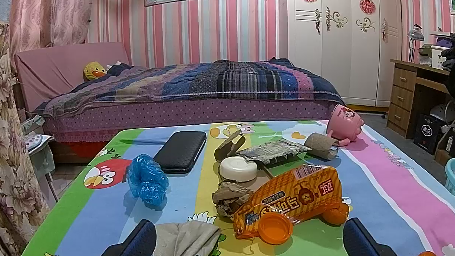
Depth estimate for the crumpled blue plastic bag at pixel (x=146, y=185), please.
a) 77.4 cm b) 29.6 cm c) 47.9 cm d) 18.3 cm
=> b
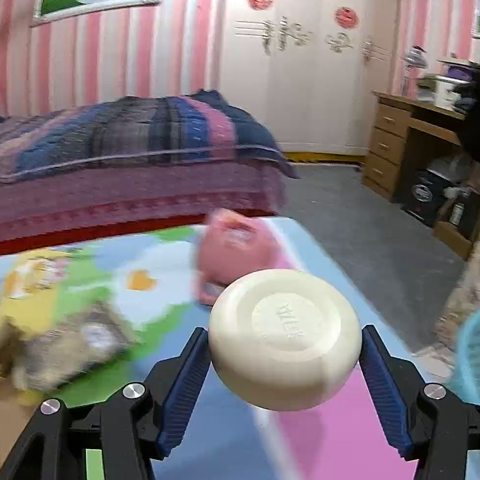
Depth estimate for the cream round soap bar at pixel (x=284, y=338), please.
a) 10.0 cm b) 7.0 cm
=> a
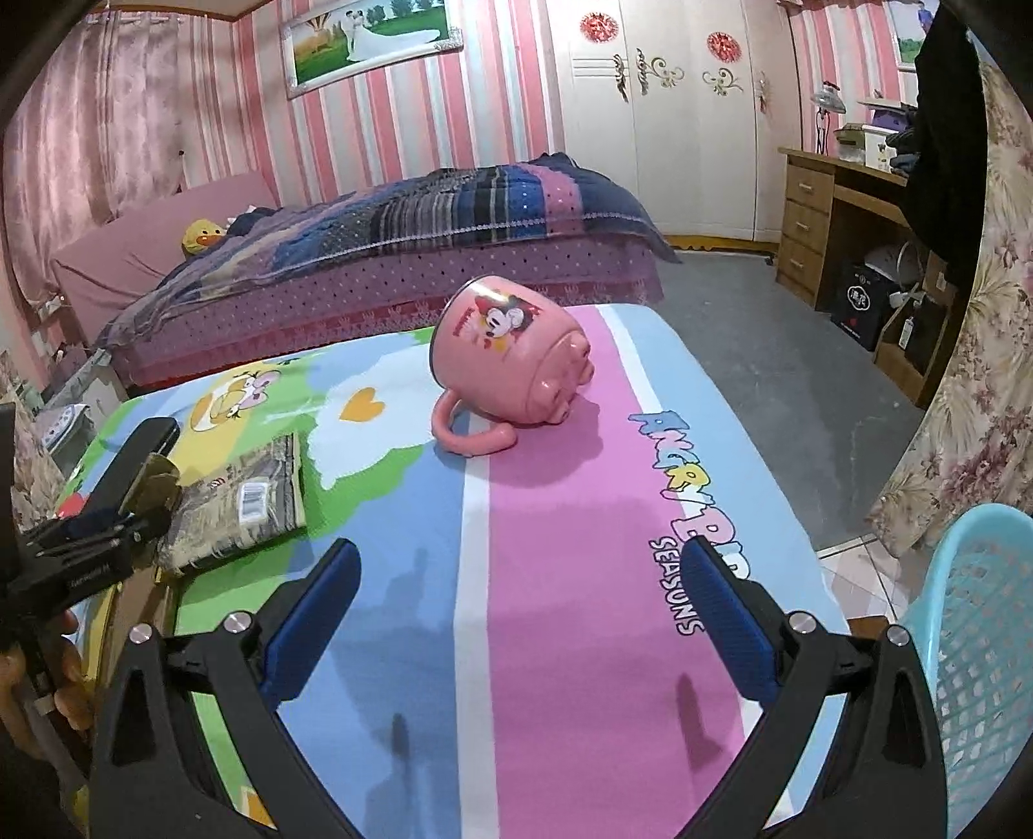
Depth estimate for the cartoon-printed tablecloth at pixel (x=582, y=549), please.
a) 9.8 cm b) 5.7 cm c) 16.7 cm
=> c
